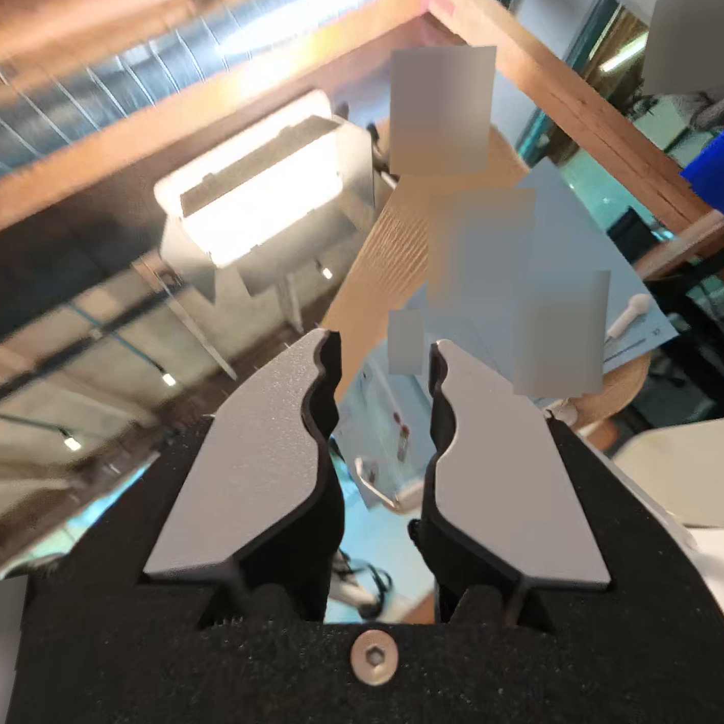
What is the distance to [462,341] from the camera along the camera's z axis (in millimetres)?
293

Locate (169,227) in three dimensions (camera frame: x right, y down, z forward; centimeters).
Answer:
(-25.5, -17.9, 56.9)

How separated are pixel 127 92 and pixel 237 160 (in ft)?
5.204

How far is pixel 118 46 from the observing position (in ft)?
5.504

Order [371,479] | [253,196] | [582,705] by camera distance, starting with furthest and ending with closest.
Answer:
[253,196], [371,479], [582,705]

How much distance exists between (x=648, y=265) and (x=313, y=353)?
222.2cm

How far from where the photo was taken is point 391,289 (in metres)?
0.377

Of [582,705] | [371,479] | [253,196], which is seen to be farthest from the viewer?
[253,196]

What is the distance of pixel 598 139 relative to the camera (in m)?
2.304

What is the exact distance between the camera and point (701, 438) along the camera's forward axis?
43.0cm

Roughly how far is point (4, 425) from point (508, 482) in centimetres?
538.2

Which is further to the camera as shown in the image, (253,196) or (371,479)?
(253,196)

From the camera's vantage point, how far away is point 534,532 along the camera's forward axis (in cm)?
6.6

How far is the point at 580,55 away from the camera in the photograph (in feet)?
11.255

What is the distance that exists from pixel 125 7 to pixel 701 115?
311.0 centimetres

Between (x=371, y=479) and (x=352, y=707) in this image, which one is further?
(x=371, y=479)

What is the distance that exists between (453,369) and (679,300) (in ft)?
7.740

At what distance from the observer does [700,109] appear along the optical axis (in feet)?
7.425

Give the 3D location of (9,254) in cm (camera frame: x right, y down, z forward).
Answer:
(-162.5, -49.5, 200.5)

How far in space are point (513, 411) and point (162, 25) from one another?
229.1 centimetres

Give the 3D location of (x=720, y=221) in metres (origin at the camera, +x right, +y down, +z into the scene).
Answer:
(1.250, -0.485, 1.383)

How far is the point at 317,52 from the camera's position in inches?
94.70
